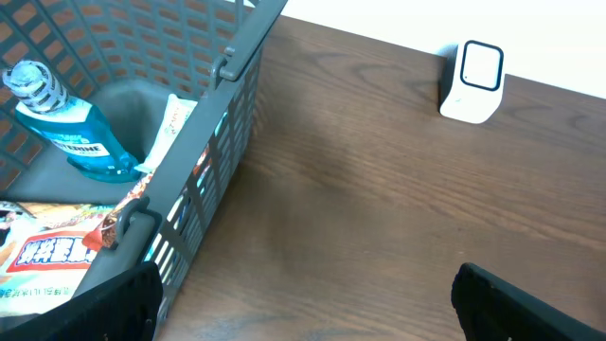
What's the z-distance of the spot at (93, 162) from the camera? Report lengths in inches. Format: JSON
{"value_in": 13.6}

Is the spot at (60, 252) or is the spot at (416, 328) the farther one from the camera? Format: JSON
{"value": "spot at (416, 328)"}

Give the depth of the spot at (239, 325) relative to the camera. Report lengths in inches. Format: JSON
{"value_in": 14.5}

Could you estimate how far the spot at (147, 158) is from the camera? Report lengths in inches. Format: JSON
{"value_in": 15.2}

Compute the norm of the vector from the spot at (416, 328) to the spot at (239, 325). Report lengths in inches. Format: JSON
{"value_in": 8.8}

Where along the depth axis is the spot at (184, 255), counting from the camera? Report lengths in inches. Format: JSON
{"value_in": 11.8}

How far do you reckon the spot at (42, 67) is from the spot at (60, 252)? Report lengths in inches. Format: JSON
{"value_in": 7.1}

